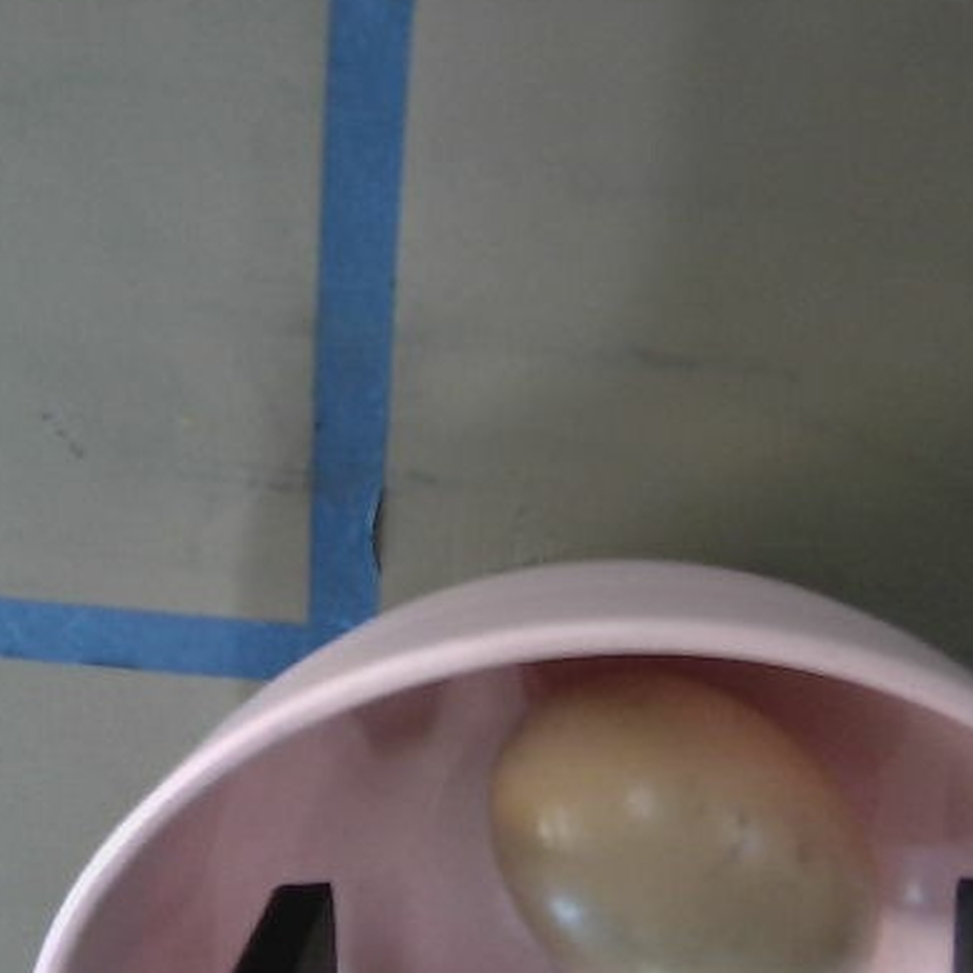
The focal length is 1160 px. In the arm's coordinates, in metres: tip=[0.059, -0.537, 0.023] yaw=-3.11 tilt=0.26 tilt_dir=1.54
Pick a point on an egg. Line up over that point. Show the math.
Egg: pixel (684, 859)
Spot straight below the gripper: (639, 922)
Gap right in the picture ≈ 0.005 m
Gap up in the picture ≈ 0.017 m
Picture right, in the arm's axes = (cos(yaw), sin(yaw)) = (cos(-3.11), sin(-3.11)) = (-1.000, -0.032)
Picture up, in the arm's axes = (-sin(yaw), cos(yaw)) = (0.032, -1.000)
Move = gap right × picture right + gap up × picture up = 0.005 × (-1.000, -0.032) + 0.017 × (0.032, -1.000) = (-0.004, -0.017) m
New position = tip + move = (0.059, -0.537) + (-0.004, -0.017) = (0.055, -0.554) m
Length of the move = √((-0.004)² + (-0.017)²) = 0.017 m
Lined up before the move (within 0.02 m)? 0.017 < 0.02, so yes
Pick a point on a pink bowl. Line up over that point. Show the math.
Pink bowl: pixel (346, 776)
Spot straight below the gripper: (639, 922)
Gap right in the picture ≈ -0.040 m
Gap up in the picture ≈ 0.021 m
Picture right, in the arm's axes = (cos(yaw), sin(yaw)) = (cos(-3.11), sin(-3.11)) = (-1.000, -0.032)
Picture up, in the arm's axes = (-sin(yaw), cos(yaw)) = (0.032, -1.000)
Move = gap right × picture right + gap up × picture up = -0.040 × (-1.000, -0.032) + 0.021 × (0.032, -1.000) = (0.041, -0.020) m
New position = tip + move = (0.059, -0.537) + (0.041, -0.020) = (0.100, -0.557) m
Length of the move = √(0.041² + (-0.020)²) = 0.046 m
Lined up before the move (within 0.02 m)? 0.046 ≥ 0.02, so no
